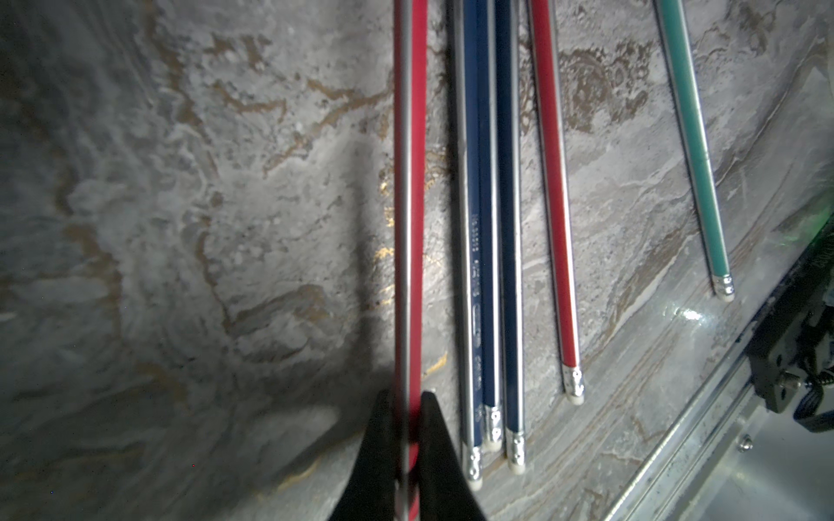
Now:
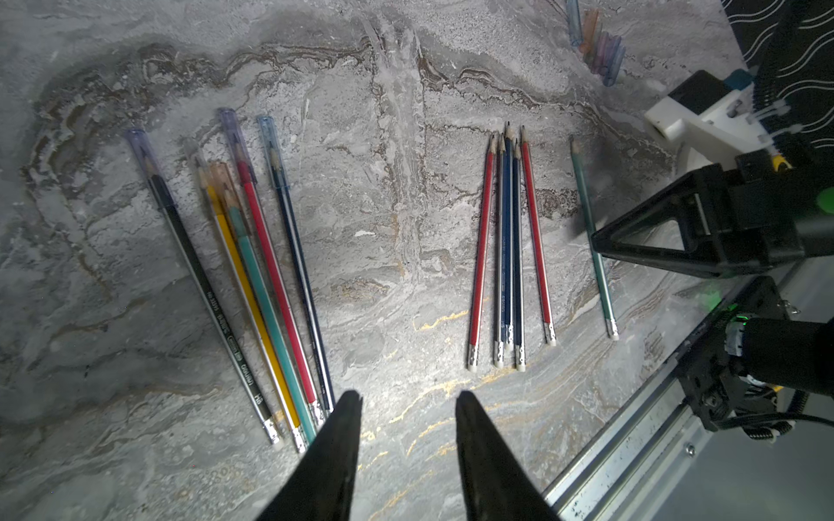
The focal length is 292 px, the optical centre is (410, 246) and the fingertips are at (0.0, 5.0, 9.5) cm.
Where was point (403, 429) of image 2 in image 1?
out of view
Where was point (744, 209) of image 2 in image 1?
out of view
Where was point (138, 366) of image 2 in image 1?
out of view
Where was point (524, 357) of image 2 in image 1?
[522, 441]
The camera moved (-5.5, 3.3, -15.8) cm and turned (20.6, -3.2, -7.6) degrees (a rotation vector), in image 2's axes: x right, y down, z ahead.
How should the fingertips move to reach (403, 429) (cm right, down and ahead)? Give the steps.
Same point in image 1: out of view, so can't triangulate
Depth by eye ~ 20.9 cm
Right of the camera ~ -0.5 cm
Down from the camera ~ 12.3 cm
From the fingertips = (right, down, depth) - fingertips = (-0.5, 12.3, 20.9) - (0.0, 5.0, 9.5) = (-0.5, 7.3, 11.4) cm
Is that point where the fingertips would close? no
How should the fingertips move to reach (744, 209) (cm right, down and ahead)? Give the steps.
Same point in image 1: out of view, so can't triangulate
Depth by eye ~ 19.3 cm
Right of the camera ~ 22.2 cm
Down from the camera ~ -2.2 cm
From the fingertips = (right, down, depth) - fingertips = (22.2, -2.2, 19.3) - (0.0, 5.0, 9.5) = (22.2, -7.2, 9.8) cm
Is that point where the fingertips would close? no
